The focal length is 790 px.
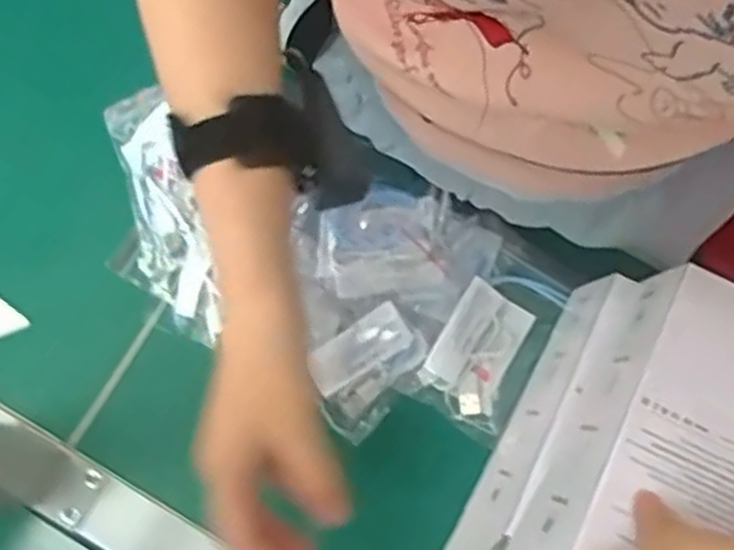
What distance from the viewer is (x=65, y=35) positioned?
1.055 m

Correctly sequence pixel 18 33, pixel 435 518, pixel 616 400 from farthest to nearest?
pixel 18 33 > pixel 435 518 > pixel 616 400

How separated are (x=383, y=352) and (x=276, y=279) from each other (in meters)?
0.161

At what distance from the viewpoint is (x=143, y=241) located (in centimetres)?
52.2

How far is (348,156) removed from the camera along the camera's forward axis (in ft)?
1.375

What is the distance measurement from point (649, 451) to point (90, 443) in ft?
1.087

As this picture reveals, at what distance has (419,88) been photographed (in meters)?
0.348

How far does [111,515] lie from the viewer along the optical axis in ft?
1.635

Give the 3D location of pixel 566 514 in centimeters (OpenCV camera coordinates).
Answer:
(9.8, 11.7, 39.0)

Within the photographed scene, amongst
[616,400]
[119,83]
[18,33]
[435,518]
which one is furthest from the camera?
[119,83]

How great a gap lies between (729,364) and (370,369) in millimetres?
211

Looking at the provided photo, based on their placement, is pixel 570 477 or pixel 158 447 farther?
pixel 158 447

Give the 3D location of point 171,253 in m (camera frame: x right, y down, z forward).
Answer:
(-0.130, -0.014, 0.518)

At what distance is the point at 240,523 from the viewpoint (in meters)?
0.359

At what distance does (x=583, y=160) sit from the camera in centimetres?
35.9

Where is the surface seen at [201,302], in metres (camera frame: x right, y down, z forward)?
(-0.108, 0.018, 0.513)

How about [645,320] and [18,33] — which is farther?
[18,33]

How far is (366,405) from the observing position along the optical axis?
506mm

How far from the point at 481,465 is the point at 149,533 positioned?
218 millimetres

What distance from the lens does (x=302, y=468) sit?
35.0 cm

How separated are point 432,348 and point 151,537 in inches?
8.61

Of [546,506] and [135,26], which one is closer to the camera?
[546,506]

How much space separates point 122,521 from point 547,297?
1.030ft
